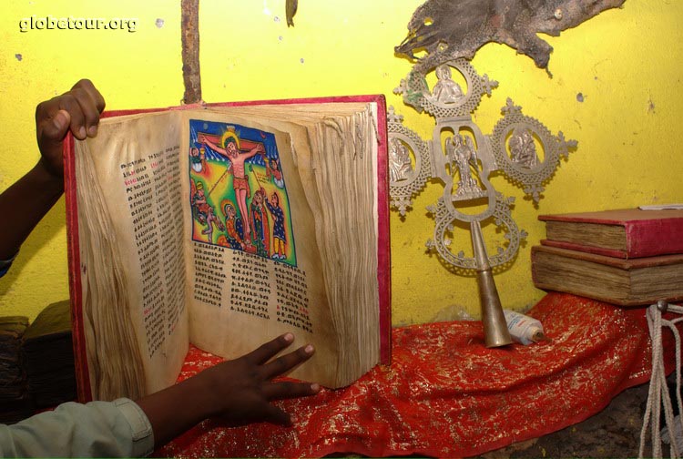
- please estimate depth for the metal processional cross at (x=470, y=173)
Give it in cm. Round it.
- ~119 cm.
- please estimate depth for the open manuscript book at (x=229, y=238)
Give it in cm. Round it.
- ~92 cm.
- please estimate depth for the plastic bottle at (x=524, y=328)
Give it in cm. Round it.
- ~110 cm.
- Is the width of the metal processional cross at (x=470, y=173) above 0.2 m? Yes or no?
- Yes.
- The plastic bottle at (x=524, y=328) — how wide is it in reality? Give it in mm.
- ~37 mm.
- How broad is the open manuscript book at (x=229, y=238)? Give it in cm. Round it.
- ~34 cm.
